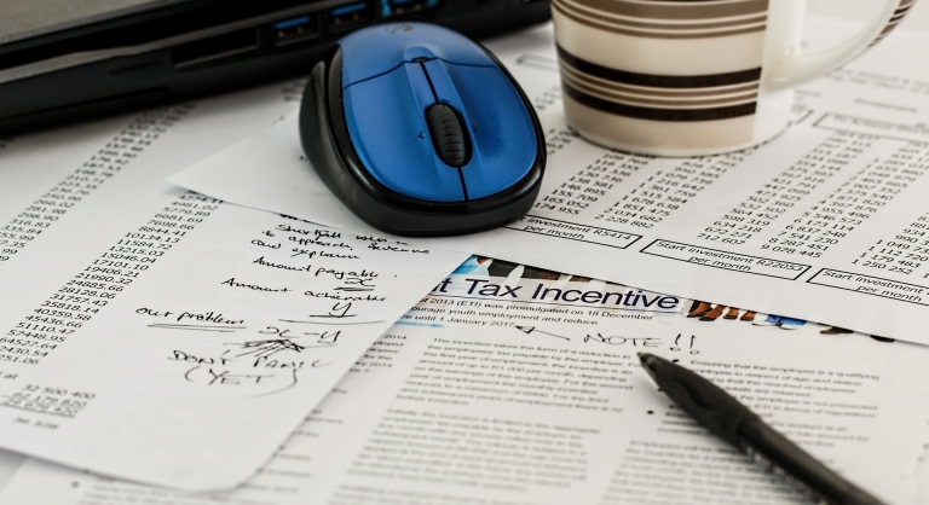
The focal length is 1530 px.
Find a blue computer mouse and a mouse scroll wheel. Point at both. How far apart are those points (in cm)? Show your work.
Blue computer mouse: pixel (421, 132), depth ≈ 39.5 cm
Mouse scroll wheel: pixel (448, 134), depth ≈ 39.3 cm
Gap in the image plane ≈ 0.7 cm
Depth gap = 39.5 - 39.3 = 0.2 cm
Total distance = sqrt(gap in the image plane^2 + depth gap^2) = sqrt(0.7^2 + 0.2^2) = 0.7 cm
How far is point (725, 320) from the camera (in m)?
0.366
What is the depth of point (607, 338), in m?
0.361
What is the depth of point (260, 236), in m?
0.407
